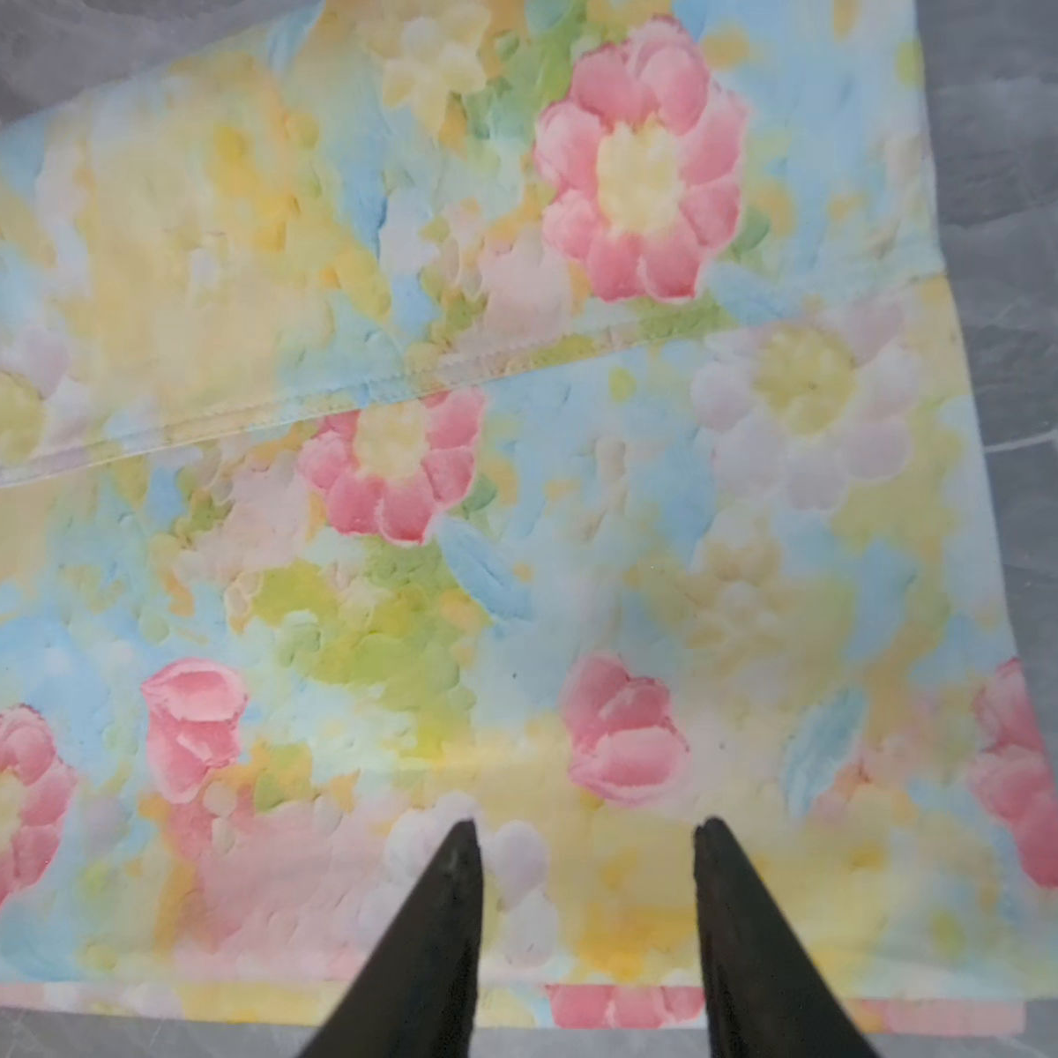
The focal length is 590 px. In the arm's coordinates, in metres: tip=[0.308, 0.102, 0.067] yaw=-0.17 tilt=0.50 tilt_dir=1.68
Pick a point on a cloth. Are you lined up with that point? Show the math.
Cloth: pixel (370, 431)
Where the gripper would land: (612, 738)
Gap right in the picture ≈ -0.056 m
Gap up in the picture ≈ 0.068 m
Picture right, in the arm's axes = (cos(yaw), sin(yaw)) = (cos(-0.17), sin(-0.17)) = (0.986, -0.169)
Picture up, in the arm's axes = (-sin(yaw), cos(yaw)) = (0.169, 0.986)
Move = gap right * picture right + gap up * picture up = -0.056 * (0.986, -0.169) + 0.068 * (0.169, 0.986) = (-0.044, 0.077) m
Goal = tip + move = (0.308, 0.102) + (-0.044, 0.077) = (0.264, 0.179) m
Length of the move = sqrt((-0.044)^2 + 0.077^2) = 0.089 m
Lined up (within 0.02 m)? 0.089 >= 0.02, so no
